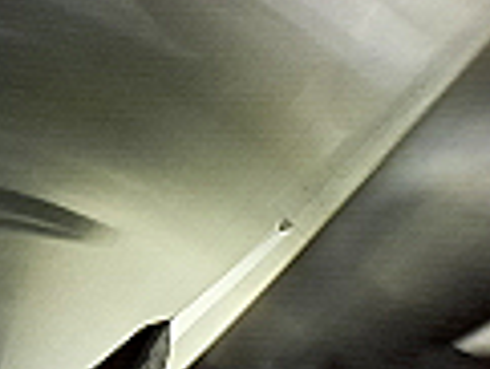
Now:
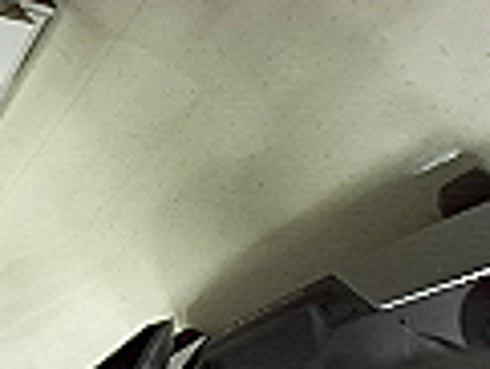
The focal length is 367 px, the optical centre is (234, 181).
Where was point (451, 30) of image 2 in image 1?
out of view
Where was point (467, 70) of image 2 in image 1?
out of view
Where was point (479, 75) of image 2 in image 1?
out of view
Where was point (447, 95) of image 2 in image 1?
out of view
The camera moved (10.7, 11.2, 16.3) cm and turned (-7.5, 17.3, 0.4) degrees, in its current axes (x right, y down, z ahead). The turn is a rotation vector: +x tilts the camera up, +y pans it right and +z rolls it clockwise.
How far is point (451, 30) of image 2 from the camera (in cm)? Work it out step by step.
In image 1: out of view, so can't triangulate
Estimated depth: about 50.9 cm
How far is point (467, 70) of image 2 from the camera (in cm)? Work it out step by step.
In image 1: out of view, so can't triangulate
Estimated depth: about 50.8 cm
